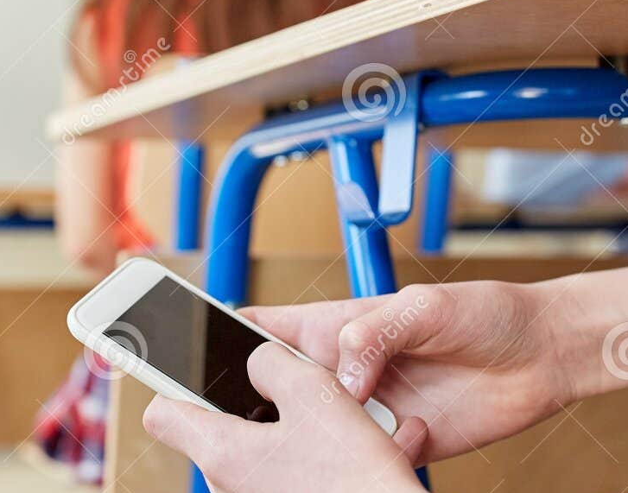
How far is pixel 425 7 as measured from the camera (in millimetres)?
642

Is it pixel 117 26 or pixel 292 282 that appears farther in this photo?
pixel 117 26

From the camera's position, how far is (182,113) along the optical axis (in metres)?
1.03

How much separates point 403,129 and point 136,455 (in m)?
0.40

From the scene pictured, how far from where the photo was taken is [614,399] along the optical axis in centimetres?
113

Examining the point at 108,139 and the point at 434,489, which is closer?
the point at 434,489

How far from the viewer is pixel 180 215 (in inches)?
54.1

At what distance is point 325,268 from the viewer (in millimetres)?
1086

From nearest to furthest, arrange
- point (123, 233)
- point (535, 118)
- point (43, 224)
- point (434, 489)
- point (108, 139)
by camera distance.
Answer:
point (535, 118) → point (434, 489) → point (108, 139) → point (123, 233) → point (43, 224)

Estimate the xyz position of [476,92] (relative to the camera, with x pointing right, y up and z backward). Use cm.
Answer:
(10, 9, -79)

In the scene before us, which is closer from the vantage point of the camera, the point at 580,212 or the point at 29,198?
the point at 29,198

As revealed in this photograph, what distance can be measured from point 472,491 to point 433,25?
0.54 metres

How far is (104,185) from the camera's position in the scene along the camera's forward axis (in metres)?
1.70

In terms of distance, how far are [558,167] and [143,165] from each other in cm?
145

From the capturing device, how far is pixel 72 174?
1713 mm

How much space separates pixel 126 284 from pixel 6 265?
440 cm

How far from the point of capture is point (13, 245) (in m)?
5.05

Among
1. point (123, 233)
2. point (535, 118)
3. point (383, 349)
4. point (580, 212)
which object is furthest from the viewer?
point (580, 212)

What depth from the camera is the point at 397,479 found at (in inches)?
21.8

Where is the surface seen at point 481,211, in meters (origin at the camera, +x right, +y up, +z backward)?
(0.38, 0.08, -2.99)

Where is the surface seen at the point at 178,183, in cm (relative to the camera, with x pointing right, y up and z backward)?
(-15, 7, -139)

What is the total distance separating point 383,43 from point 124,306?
0.21m

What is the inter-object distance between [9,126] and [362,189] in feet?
14.3
